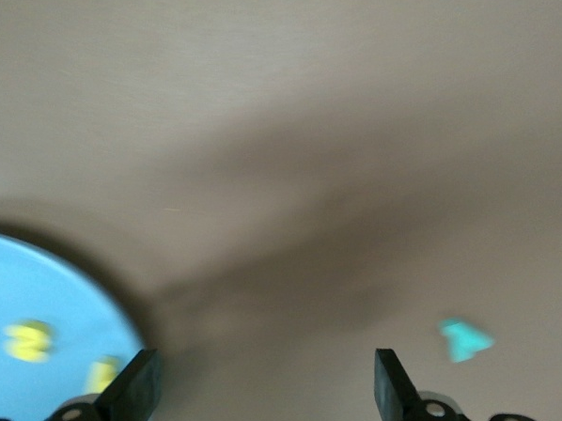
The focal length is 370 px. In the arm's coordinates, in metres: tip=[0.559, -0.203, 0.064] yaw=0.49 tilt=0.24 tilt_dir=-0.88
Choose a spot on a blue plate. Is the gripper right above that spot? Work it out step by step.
Blue plate: pixel (44, 310)
Spot straight below the gripper: (269, 279)
Error right in the image ≈ -0.139 m
Error up in the image ≈ -0.012 m
Image right, in the arm's axes = (cos(yaw), sin(yaw)) = (cos(0.49), sin(0.49)) = (0.882, 0.471)
Image up, in the arm's axes = (-sin(yaw), cos(yaw)) = (-0.471, 0.882)
Move = error right · image right + error up · image up = -0.139 · (0.882, 0.471) + (-0.012) · (-0.471, 0.882) = (-0.117, -0.076) m
Target = tip + move = (0.559, -0.203) + (-0.117, -0.076) = (0.442, -0.279) m
Distance to move = √((-0.117)² + (-0.076)²) = 0.140 m
Lined up (within 0.02 m)? 0.140 ≥ 0.02, so no
